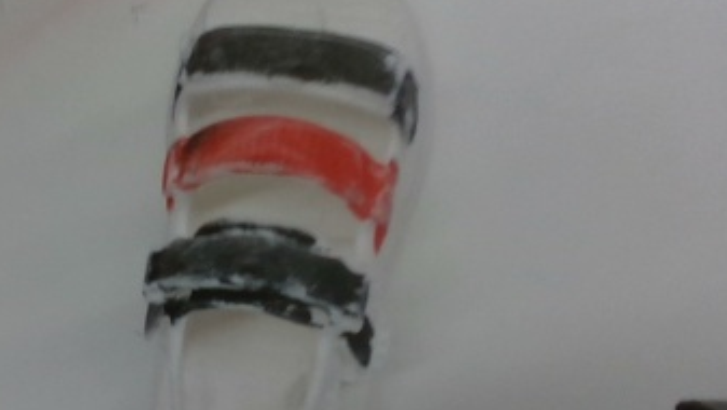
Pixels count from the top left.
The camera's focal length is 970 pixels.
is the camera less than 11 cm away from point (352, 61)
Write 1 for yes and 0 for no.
0
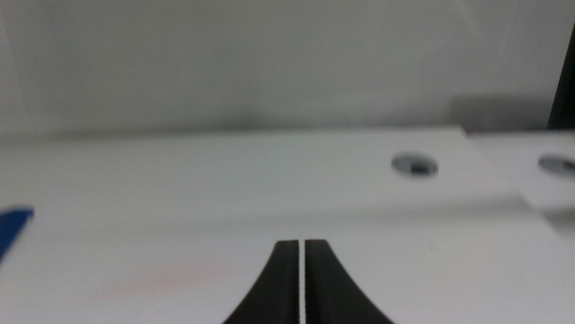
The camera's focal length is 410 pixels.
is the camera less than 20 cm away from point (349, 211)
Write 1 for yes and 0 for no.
0
